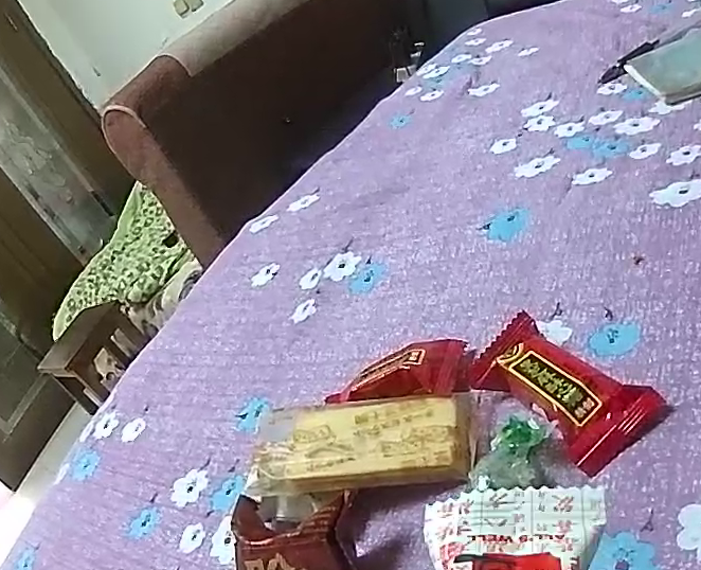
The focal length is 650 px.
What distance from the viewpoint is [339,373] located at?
1.018 ft

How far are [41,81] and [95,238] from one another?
0.904m

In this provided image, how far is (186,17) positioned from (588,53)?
2451mm

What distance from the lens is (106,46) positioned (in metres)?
2.945

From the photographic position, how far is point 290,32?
4.984ft

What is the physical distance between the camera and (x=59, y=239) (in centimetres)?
310.7

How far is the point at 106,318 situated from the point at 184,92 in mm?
877

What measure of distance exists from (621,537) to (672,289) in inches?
4.11

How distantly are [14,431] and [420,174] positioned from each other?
9.887 feet

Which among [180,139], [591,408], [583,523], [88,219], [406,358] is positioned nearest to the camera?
[583,523]

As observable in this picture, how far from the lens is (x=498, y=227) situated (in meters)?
0.320

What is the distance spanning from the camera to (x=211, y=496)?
0.971ft

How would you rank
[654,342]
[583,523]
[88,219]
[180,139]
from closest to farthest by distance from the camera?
[583,523] → [654,342] → [180,139] → [88,219]

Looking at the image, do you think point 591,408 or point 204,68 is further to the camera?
point 204,68

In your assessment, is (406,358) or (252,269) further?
(252,269)

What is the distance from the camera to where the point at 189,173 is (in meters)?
1.380

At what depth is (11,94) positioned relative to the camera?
9.547 feet

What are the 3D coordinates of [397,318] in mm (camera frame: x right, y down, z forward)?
(23, 16, 319)

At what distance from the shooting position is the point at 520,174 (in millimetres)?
365

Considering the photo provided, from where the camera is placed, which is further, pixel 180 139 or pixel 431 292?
pixel 180 139

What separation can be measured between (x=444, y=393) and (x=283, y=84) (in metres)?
1.388

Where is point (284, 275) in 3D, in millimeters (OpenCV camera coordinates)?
(-43, -7, 425)

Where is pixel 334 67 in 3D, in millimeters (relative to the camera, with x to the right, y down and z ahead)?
(-64, -552, 1596)
